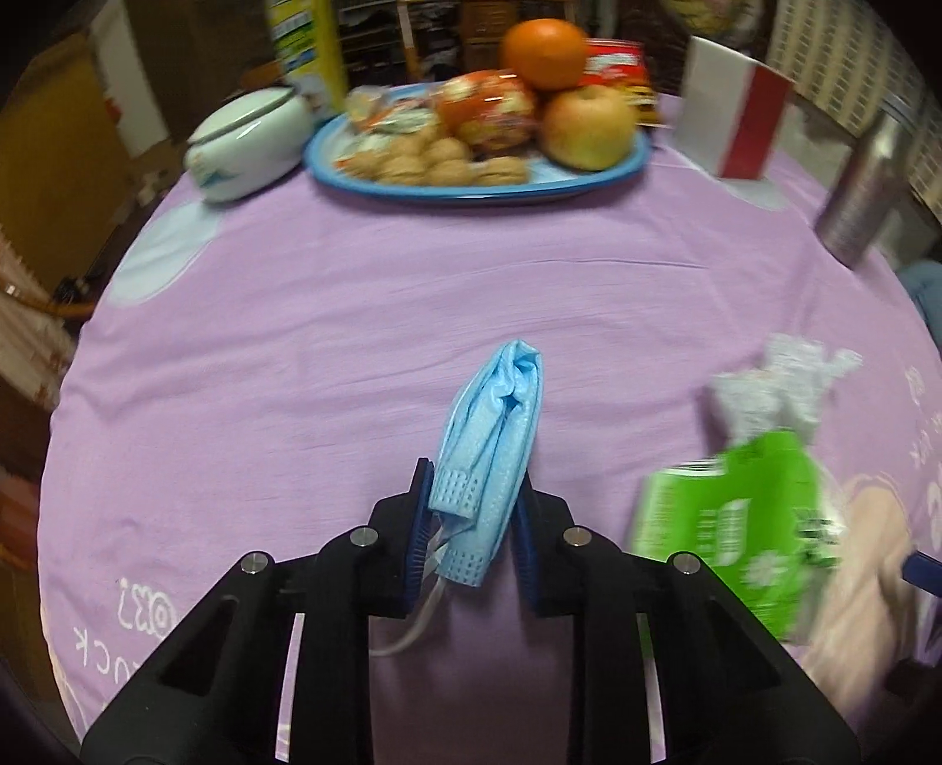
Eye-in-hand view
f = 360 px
camera frame is x right, y down, z forward. where is the blue face mask, in cm?
Answer: (0.6, 1.3, 10.2)
